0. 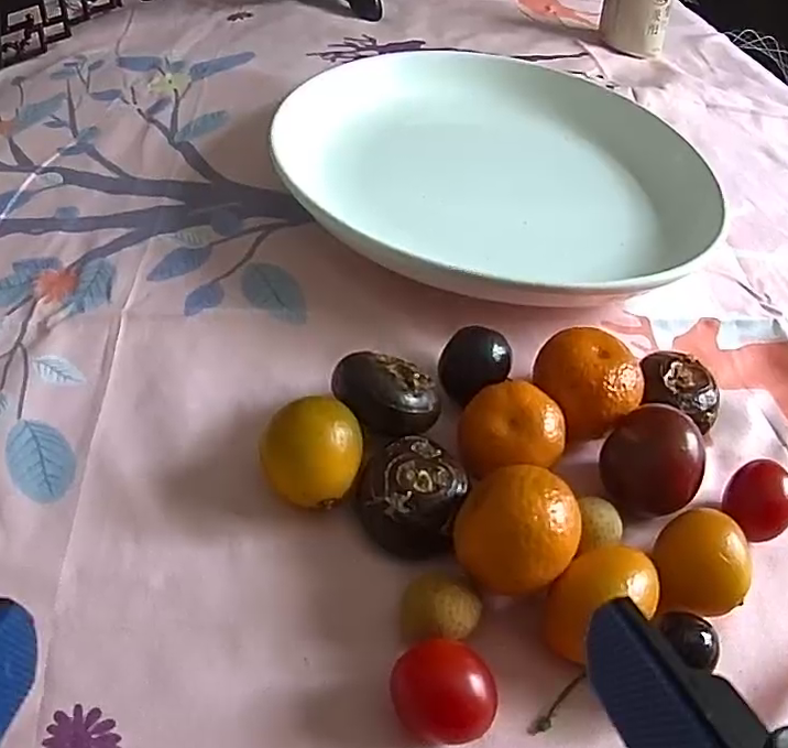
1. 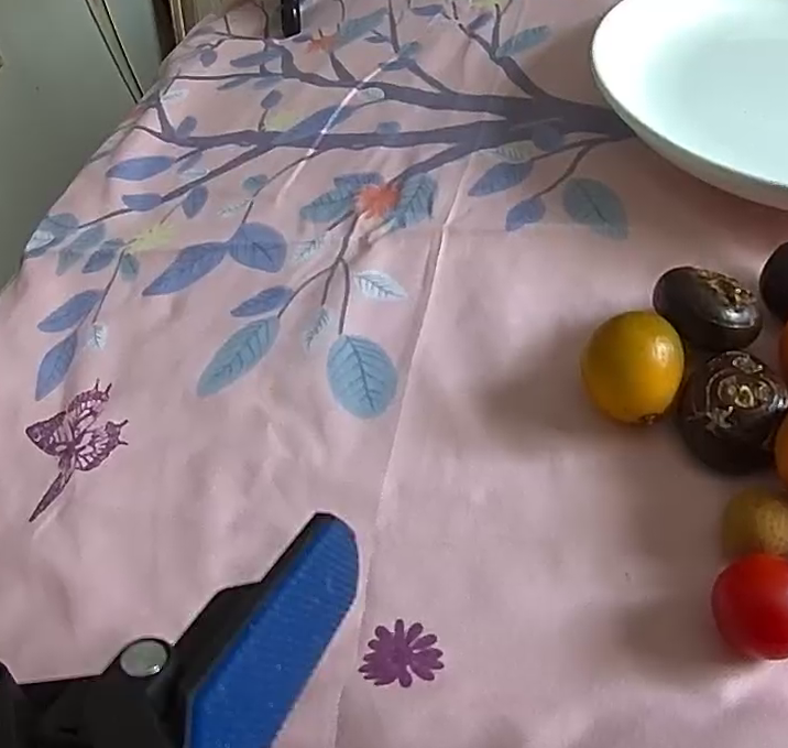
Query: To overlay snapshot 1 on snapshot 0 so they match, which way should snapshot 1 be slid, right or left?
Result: left
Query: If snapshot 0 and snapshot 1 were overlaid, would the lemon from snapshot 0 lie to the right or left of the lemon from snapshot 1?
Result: left
